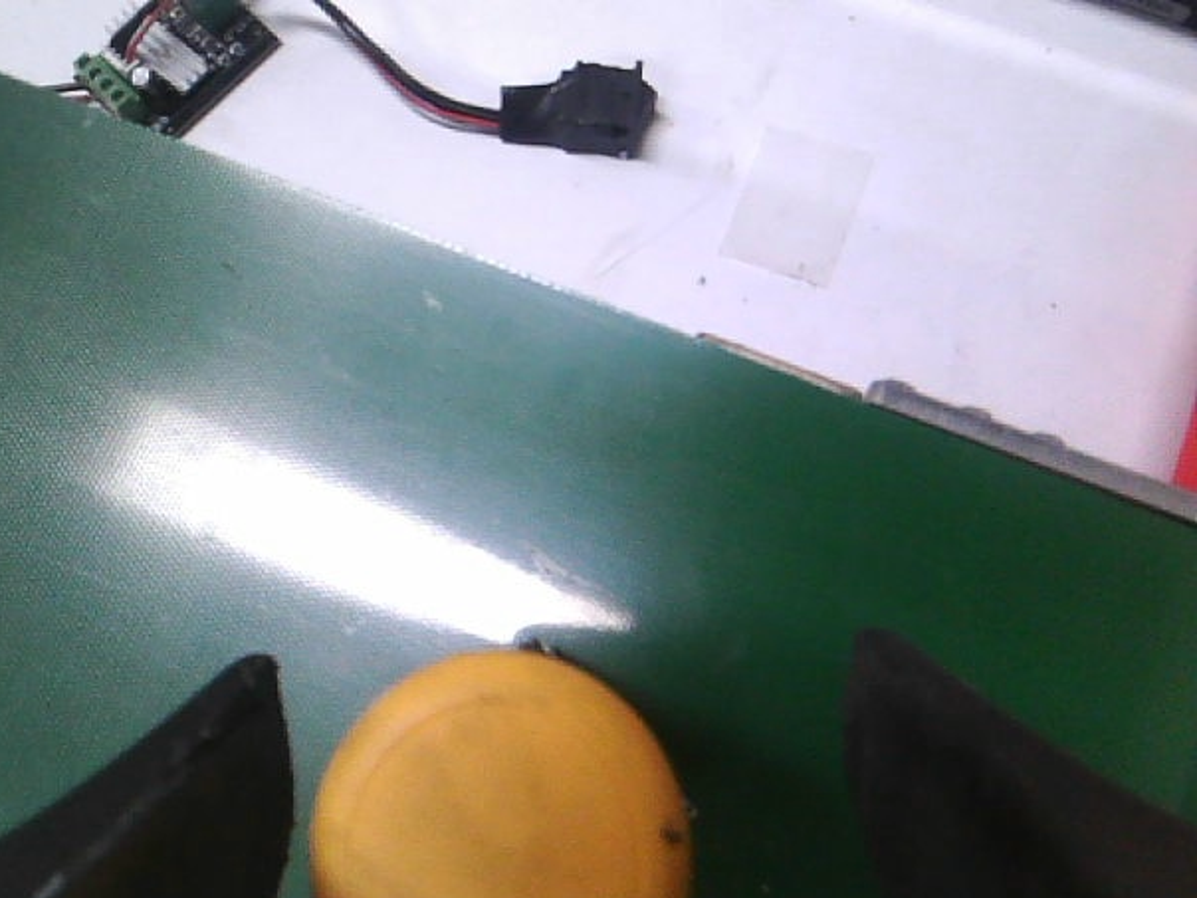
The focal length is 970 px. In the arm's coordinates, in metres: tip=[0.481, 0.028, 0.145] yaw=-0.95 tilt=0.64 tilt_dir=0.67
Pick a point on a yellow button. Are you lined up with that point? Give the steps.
Yellow button: pixel (504, 811)
Where the gripper would land, going straight down: (582, 721)
Gap right in the picture ≈ -0.010 m
Gap up in the picture ≈ -0.010 m
Picture right, in the arm's axes = (cos(yaw), sin(yaw)) = (cos(-0.95), sin(-0.95)) = (0.582, -0.813)
Picture up, in the arm's axes = (-sin(yaw), cos(yaw)) = (0.813, 0.582)
Move = gap right · picture right + gap up · picture up = -0.010 · (0.582, -0.813) + (-0.010) · (0.813, 0.582) = (-0.014, 0.002) m
Goal = tip + move = (0.481, 0.028) + (-0.014, 0.002) = (0.467, 0.030) m
Length of the move = √((-0.014)² + 0.002²) = 0.014 m
Lined up (within 0.02 m)? 0.014 < 0.02, so yes
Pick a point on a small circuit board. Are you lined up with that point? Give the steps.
Small circuit board: pixel (177, 54)
Where the gripper would land, going straight down: (582, 721)
Gap right in the picture ≈ -0.112 m
Gap up in the picture ≈ 0.184 m
Picture right, in the arm's axes = (cos(yaw), sin(yaw)) = (cos(-0.95), sin(-0.95)) = (0.582, -0.813)
Picture up, in the arm's axes = (-sin(yaw), cos(yaw)) = (0.813, 0.582)
Move = gap right · picture right + gap up · picture up = -0.112 · (0.582, -0.813) + 0.184 · (0.813, 0.582) = (0.084, 0.198) m
Goal = tip + move = (0.481, 0.028) + (0.084, 0.198) = (0.565, 0.226) m
Length of the move = √(0.084² + 0.198²) = 0.215 m
Lined up (within 0.02 m)? 0.215 ≥ 0.02, so no
